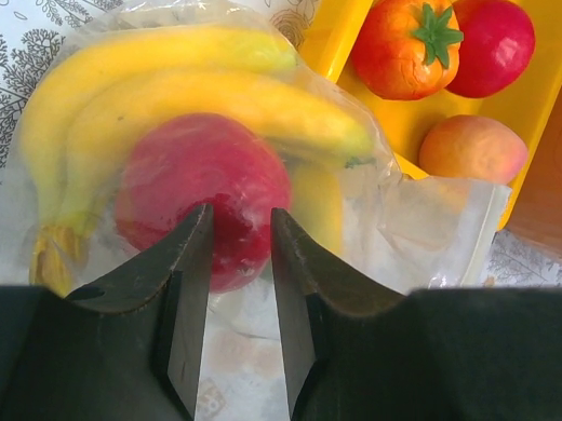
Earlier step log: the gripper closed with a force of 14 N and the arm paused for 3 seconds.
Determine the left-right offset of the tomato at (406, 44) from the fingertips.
right: 10.7 centimetres
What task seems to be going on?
Bagging or unbagging fruit
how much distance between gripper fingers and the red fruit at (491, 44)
27.2 centimetres
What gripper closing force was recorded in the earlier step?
The recorded gripper closing force was 14 N.
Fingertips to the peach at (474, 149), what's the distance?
26.1 centimetres
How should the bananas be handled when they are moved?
Hold them gently but securely, without squeezing hard or snagging the plastic around them.
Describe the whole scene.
A black two-fingered gripper is positioned over a clear plastic bag with yellow bananas and a large red round fruit. At the upper right, a yellow container holds an orange-red tomato, a red round fruit and a peach-coloured fruit. The surface underneath has a dark decorative pattern on a light background.
